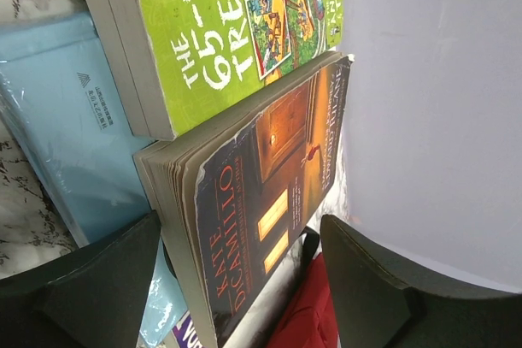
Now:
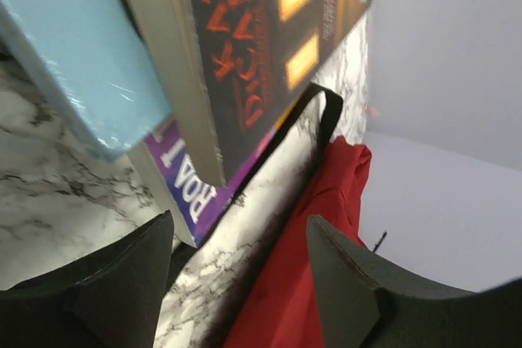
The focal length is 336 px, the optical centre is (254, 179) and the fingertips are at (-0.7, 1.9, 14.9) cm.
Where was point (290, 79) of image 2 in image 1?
[266, 268]
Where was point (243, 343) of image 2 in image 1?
out of view
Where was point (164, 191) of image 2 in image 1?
[175, 346]
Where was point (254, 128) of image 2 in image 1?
[239, 310]
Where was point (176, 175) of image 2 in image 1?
[183, 333]
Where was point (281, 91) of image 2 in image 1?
[260, 278]
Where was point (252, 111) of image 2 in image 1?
[239, 301]
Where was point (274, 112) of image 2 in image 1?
[254, 293]
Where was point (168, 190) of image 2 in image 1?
[178, 344]
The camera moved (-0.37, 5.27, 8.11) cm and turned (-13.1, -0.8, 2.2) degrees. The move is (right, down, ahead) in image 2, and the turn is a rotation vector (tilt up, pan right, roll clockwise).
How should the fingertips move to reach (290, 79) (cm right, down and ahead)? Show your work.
Match in image 1: (266, 268)
Lens distortion: small
With the camera's turn undone = (266, 268) rotated by (13.1, 0.8, -2.2) degrees = (272, 189)
Disparity in y = 189 − 79 = 110 px
Pixels from centre = 189 − 179 = 10 px
Depth = (focal length × move down − pixels from centre × move ahead) / disparity = (336 × 5.27 − 10 × 8.11) / 110 = (1770.72 − 81.1) / 110 = 1689.62 / 110 = 15.4 cm
Right of the camera = (x − centre x) × depth / focal length = (290 − 254) × 15.4 / 336 = 1.6 cm
Down from the camera = (y − centre y) × depth / focal length = (79 − 179) × 15.4 / 336 = -4.6 cm
From the fingertips = (right, down, depth) − fingertips = (1.6, -4.6, 15.4) − (-0.7, 1.9, 14.9) = (2.3, -6.5, 0.5) cm
Between the fingers? no
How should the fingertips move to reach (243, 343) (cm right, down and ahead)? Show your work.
Match in image 1: out of view, so can't triangulate
Estimated depth ≈ 28.3 cm
Right of the camera = (x − centre x) × depth / focal length = (243 − 254) × 28.3 / 336 = -0.9 cm
Down from the camera = (y − centre y) × depth / focal length = (343 − 179) × 28.3 / 336 = 13.8 cm
From the fingertips = (right, down, depth) − fingertips = (-0.9, 13.8, 28.3) − (-0.7, 1.9, 14.9) = (-0.2, 11.9, 13.4) cm
Between the fingers? no
